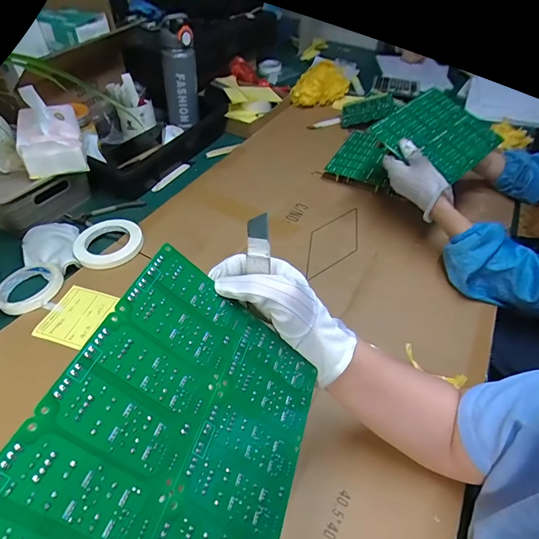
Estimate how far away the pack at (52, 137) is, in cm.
65.2
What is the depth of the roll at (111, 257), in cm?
64.2
